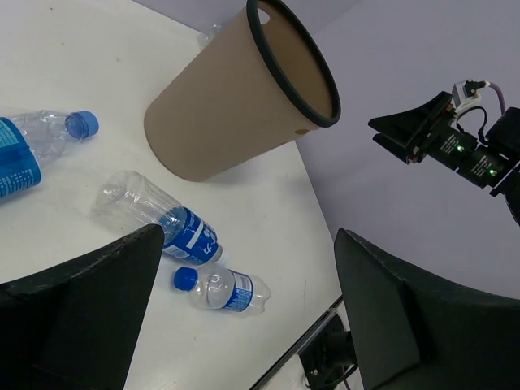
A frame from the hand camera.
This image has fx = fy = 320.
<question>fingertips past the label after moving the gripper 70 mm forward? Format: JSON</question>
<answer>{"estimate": false}</answer>
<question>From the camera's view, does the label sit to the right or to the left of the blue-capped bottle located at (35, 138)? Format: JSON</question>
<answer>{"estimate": "right"}</answer>
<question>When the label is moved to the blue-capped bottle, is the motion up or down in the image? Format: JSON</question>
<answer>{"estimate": "up"}</answer>
